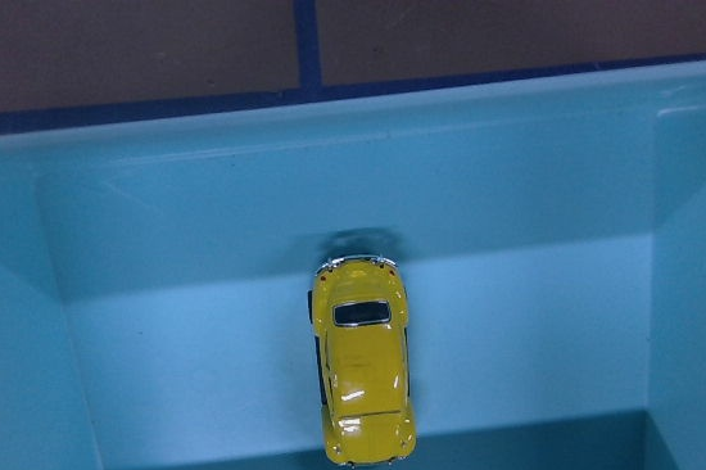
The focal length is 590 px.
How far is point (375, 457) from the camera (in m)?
0.292
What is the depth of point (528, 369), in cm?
31.3
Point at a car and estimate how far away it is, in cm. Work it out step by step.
Position in the image: (357, 301)
Edge pixels: (352, 256), (374, 463)
Size in the image = √((374 - 352)² + (463 - 256)²) = 208 px
Real size ≈ 10.2 cm
Distance from the camera = focal length × real size / size in the image = 590 × 10.2 / 208 = 28.9 cm
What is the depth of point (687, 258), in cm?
27.6
